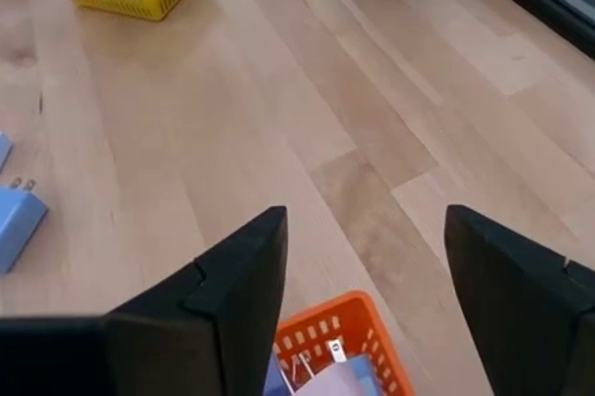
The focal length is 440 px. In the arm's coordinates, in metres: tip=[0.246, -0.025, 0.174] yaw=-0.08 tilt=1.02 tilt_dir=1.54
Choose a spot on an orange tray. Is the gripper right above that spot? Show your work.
Orange tray: at (342, 319)
Spot straight below the gripper: (375, 357)
Error right in the image: about -0.017 m
Error up in the image: about 0.021 m
Image right, in the arm's axes = (cos(yaw), sin(yaw)) = (cos(-0.08), sin(-0.08)) = (0.997, -0.080)
Image up, in the arm's axes = (-sin(yaw), cos(yaw)) = (0.080, 0.997)
Move = error right * image right + error up * image up = -0.017 * (0.997, -0.080) + 0.021 * (0.080, 0.997) = (-0.015, 0.022) m
Target = tip + move = (0.246, -0.025) + (-0.015, 0.022) = (0.231, -0.003) m
Distance to move = sqrt((-0.015)^2 + 0.022^2) = 0.027 m
Lined up (within 0.02 m)? 0.027 >= 0.02, so no
